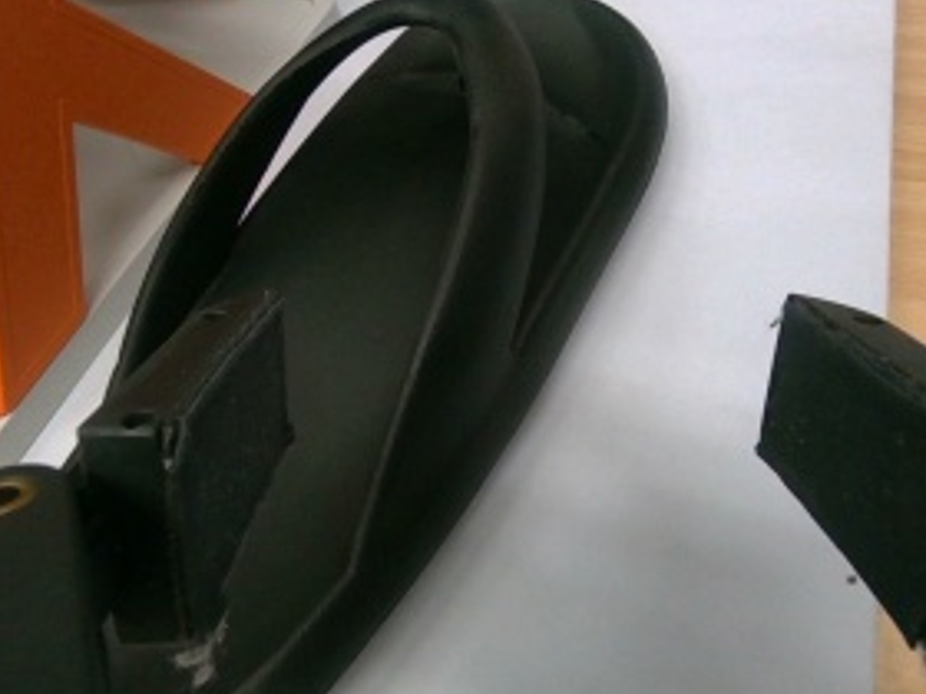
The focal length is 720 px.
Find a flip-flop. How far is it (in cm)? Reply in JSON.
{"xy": [424, 239], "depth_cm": 21.1}
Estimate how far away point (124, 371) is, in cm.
18.1
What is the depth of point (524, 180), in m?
0.178
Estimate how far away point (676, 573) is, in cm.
16.4
